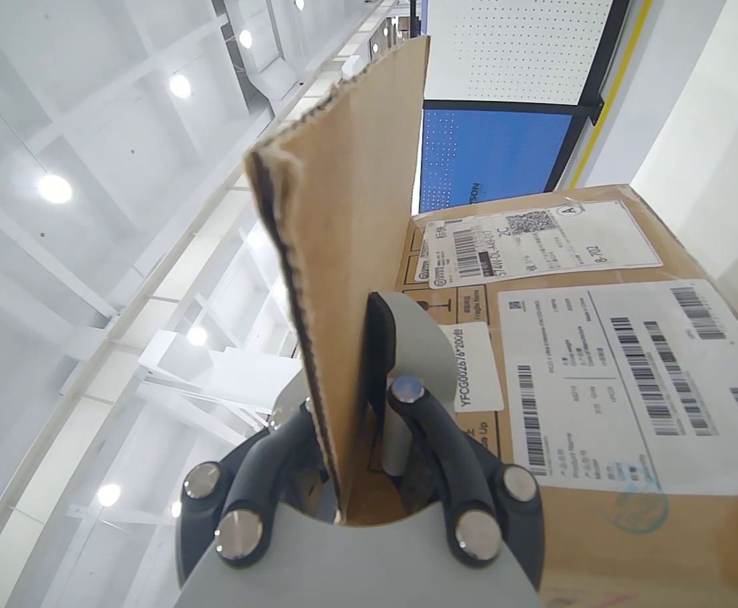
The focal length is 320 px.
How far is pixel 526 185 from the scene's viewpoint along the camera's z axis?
2.366m

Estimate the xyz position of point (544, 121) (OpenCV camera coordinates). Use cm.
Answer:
(110.1, -113.8, 199.2)

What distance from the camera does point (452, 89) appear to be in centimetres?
197.7

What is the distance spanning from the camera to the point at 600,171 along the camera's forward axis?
5.708 ft

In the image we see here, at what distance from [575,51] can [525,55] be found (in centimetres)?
26.0

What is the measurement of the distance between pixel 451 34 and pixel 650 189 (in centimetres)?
200.7

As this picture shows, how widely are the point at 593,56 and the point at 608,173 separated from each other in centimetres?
67.3

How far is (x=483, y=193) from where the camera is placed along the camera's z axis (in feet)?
8.237

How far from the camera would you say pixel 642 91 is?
1.360 metres

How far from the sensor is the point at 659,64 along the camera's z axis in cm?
123.8

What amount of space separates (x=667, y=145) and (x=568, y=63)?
6.691ft

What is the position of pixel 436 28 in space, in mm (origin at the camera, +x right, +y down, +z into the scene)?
(369, -1532, 1741)

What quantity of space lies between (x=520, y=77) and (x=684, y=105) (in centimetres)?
203.6

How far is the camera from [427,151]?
7.724 feet

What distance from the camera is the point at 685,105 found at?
25.6 cm

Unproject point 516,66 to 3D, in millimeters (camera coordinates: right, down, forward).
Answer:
(839, -1358, 1792)

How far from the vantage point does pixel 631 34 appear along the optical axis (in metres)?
1.461
